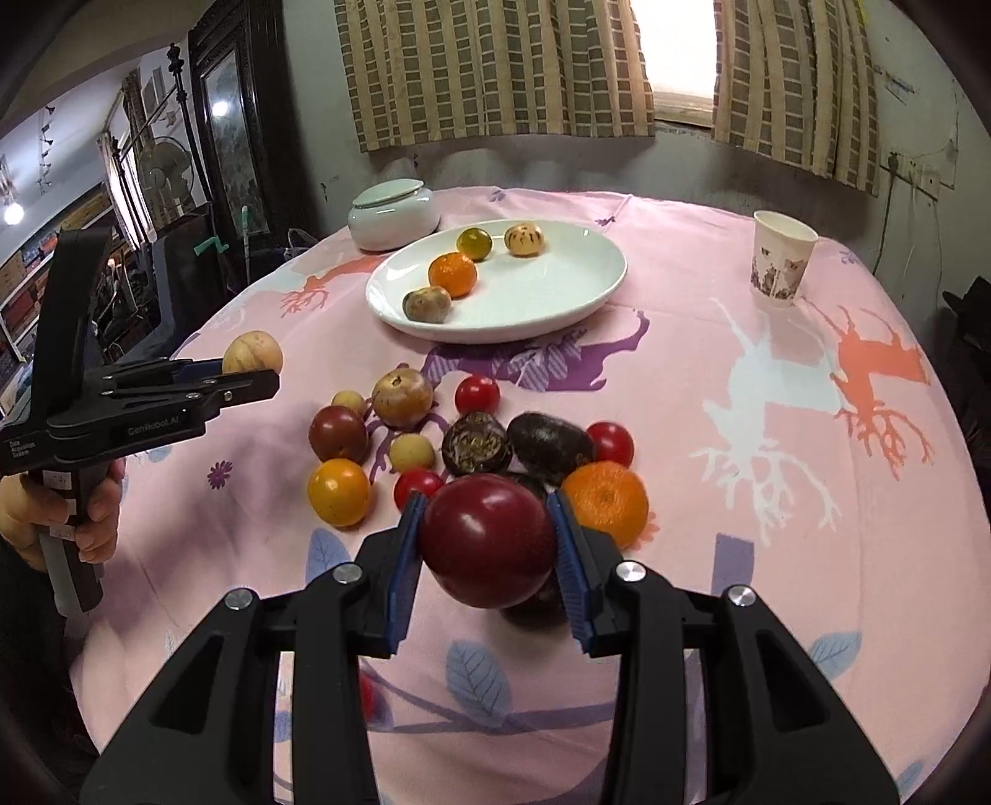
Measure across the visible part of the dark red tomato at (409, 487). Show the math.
Physical span ~ 2.6 cm
Endpoints: (393, 495), (437, 474)
Apparent span = sqrt((437 - 393)**2 + (495 - 474)**2) = 49 px
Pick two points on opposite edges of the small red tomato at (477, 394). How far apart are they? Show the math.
Physical span ~ 2.8 cm
Endpoints: (455, 395), (500, 393)
Apparent span = sqrt((500 - 455)**2 + (395 - 393)**2) = 45 px
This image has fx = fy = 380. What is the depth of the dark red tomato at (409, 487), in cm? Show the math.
Depth = focal length * physical span / apparent span = 380 * 2.6 / 49 = 20.2 cm
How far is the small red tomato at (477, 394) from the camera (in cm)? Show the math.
Depth = focal length * physical span / apparent span = 380 * 2.8 / 45 = 23.6 cm
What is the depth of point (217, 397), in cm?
15.7
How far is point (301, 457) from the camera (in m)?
0.248
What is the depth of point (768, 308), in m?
0.295
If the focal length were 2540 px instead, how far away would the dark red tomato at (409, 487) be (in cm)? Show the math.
Depth = focal length * physical span / apparent span = 2540 * 2.6 / 49 = 134.8 cm
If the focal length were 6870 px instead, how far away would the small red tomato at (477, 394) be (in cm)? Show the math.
Depth = focal length * physical span / apparent span = 6870 * 2.8 / 45 = 427.5 cm
